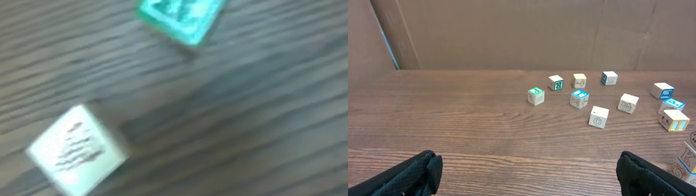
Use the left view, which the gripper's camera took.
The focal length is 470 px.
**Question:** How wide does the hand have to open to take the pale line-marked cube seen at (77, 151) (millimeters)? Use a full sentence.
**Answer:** Measured across, the pale line-marked cube seen at (77, 151) comes to 34 mm.

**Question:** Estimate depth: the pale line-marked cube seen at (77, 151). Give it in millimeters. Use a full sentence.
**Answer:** The distance from the camera to the pale line-marked cube seen at (77, 151) is 194 mm.

